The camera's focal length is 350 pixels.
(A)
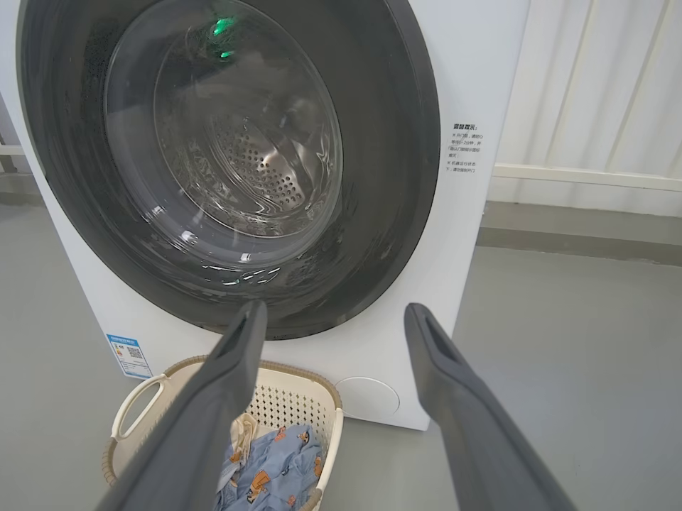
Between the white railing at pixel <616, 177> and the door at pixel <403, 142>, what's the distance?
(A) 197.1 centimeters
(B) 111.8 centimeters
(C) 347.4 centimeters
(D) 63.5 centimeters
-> B
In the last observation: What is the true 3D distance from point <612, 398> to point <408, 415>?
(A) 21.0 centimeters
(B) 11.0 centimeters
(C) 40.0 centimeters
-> C
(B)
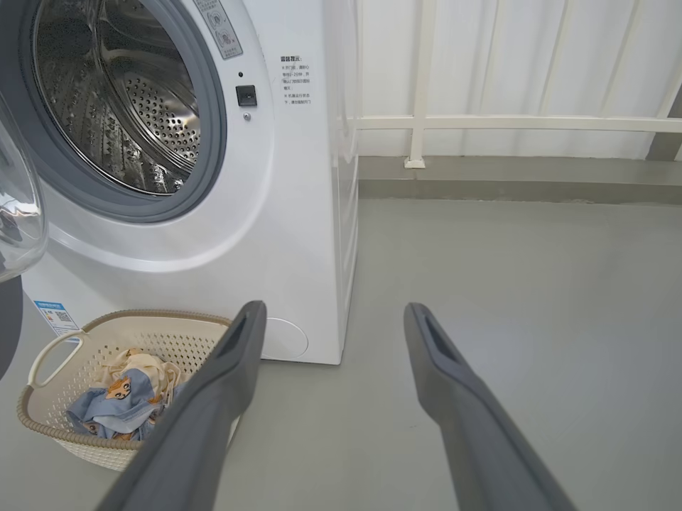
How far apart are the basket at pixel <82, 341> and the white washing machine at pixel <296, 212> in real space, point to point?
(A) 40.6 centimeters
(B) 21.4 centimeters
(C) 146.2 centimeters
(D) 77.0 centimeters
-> A
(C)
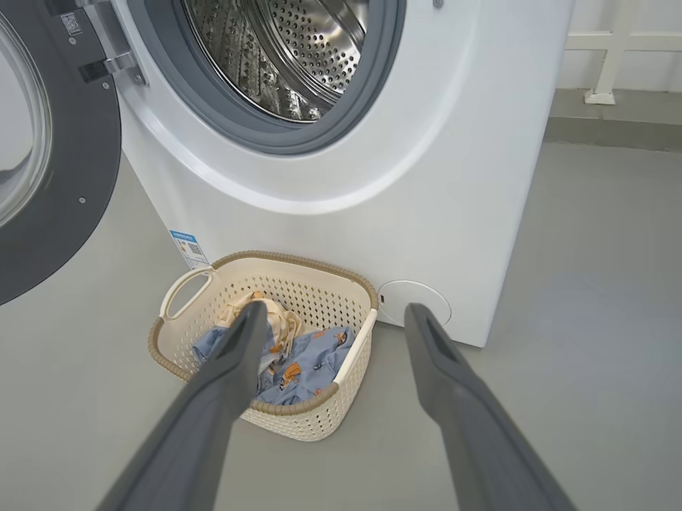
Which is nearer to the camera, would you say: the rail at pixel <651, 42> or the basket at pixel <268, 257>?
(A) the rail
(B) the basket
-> B
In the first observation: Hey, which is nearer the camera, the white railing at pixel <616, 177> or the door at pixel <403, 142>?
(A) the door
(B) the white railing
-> A
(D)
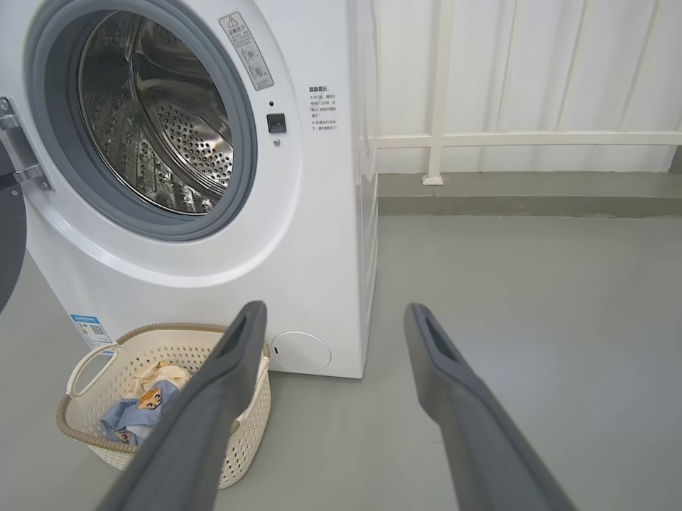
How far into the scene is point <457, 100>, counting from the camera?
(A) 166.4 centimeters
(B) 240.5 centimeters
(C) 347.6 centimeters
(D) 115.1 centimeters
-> D
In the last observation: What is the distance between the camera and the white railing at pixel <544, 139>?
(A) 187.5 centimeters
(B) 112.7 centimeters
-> B
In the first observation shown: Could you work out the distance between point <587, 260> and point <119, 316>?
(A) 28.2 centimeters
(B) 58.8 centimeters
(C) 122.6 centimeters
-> C
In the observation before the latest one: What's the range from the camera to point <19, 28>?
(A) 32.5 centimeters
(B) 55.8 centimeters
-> A
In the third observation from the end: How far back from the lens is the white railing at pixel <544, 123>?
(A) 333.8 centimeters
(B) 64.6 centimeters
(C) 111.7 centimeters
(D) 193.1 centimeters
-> C
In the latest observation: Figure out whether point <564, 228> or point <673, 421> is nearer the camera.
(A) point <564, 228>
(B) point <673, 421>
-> B
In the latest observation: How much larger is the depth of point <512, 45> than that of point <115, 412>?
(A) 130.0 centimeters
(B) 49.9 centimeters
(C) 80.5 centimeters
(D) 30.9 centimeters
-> B
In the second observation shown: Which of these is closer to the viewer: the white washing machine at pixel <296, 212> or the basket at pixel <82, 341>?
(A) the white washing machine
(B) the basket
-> A
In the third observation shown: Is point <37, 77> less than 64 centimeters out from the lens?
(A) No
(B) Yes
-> B
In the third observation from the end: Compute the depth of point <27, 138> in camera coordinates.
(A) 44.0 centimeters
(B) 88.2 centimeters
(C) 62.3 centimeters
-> A
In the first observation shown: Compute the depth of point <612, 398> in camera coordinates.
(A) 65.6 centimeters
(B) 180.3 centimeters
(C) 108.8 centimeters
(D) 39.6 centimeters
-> A
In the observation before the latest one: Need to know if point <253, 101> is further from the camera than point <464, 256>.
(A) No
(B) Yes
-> B
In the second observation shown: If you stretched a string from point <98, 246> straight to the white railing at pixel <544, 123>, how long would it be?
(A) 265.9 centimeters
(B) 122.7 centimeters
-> B
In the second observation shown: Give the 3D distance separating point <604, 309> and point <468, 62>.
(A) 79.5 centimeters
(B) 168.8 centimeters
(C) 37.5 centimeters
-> A
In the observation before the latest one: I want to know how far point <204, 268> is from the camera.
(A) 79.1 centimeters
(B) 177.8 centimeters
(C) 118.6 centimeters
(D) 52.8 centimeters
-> D
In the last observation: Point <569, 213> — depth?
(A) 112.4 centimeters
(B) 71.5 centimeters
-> A
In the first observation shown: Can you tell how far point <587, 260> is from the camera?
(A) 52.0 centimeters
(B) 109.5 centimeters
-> B
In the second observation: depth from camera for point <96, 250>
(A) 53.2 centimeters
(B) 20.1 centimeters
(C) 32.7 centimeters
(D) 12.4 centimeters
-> A
